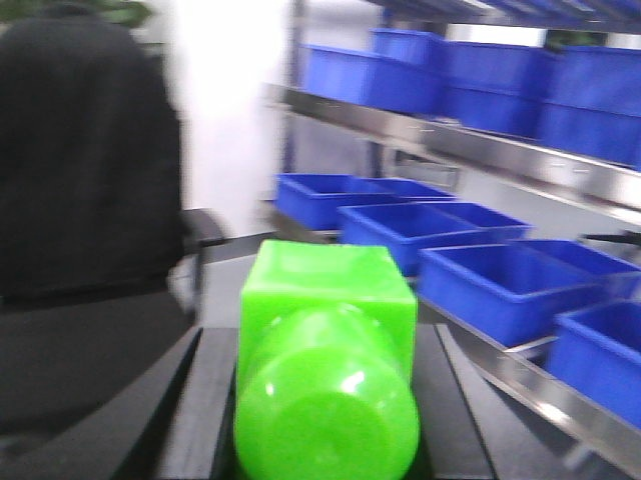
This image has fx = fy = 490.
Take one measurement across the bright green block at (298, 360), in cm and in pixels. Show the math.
Physical size ≈ 3.3 cm
Endpoints: (237, 360), (413, 360)
Size in the image = 413 - 237 = 176 px
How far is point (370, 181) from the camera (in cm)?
245.0
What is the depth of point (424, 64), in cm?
156.9
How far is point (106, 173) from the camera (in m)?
1.336
